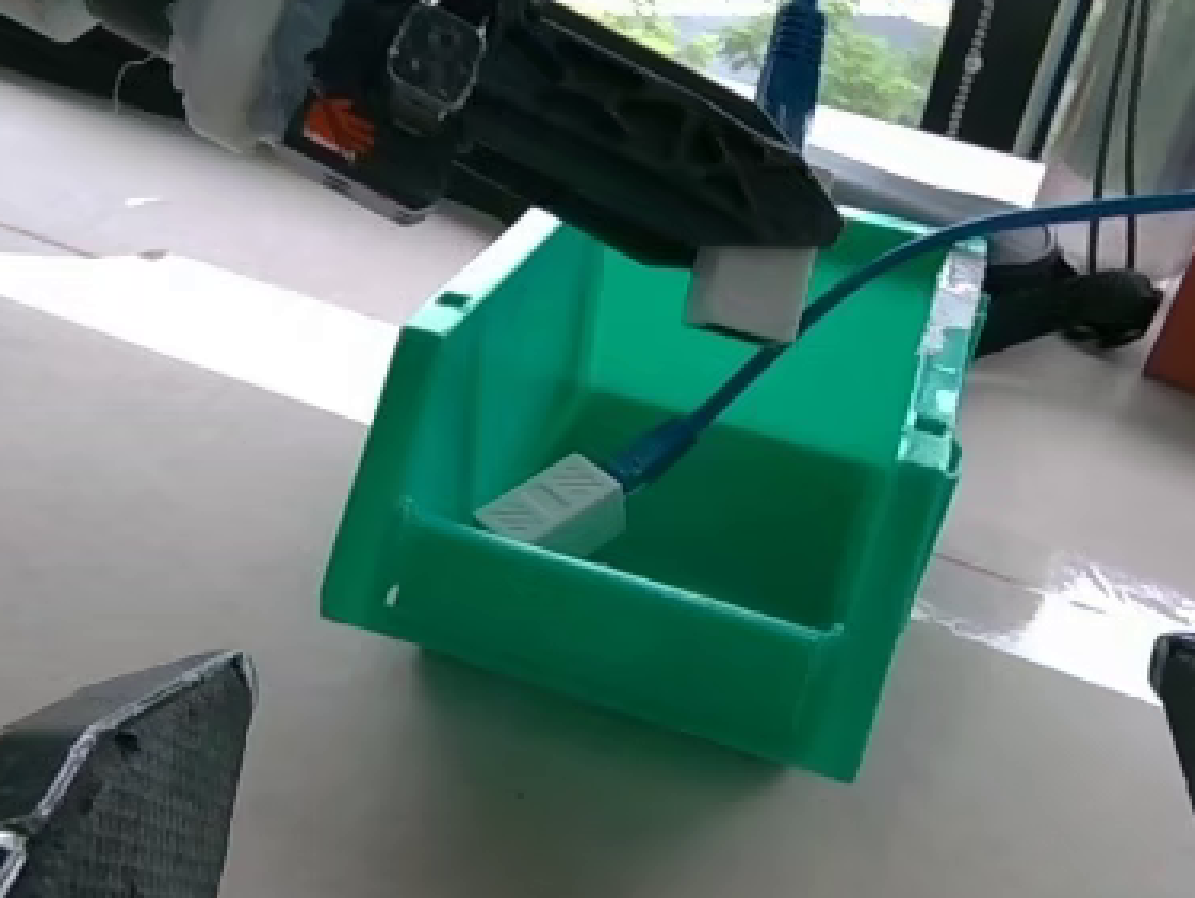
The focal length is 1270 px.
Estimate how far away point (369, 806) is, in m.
0.259
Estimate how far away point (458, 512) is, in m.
0.297
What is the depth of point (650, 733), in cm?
28.4
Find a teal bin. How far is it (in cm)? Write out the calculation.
Location: (742, 618)
Edges: (393, 356), (936, 526)
Span in the image = sqrt((936 - 393)^2 + (526 - 356)^2) = 569 px
Physical span ≈ 11.2 cm
Distance = focal length * physical span / span in the image = 1270 * 11.2 / 569 = 25.0 cm
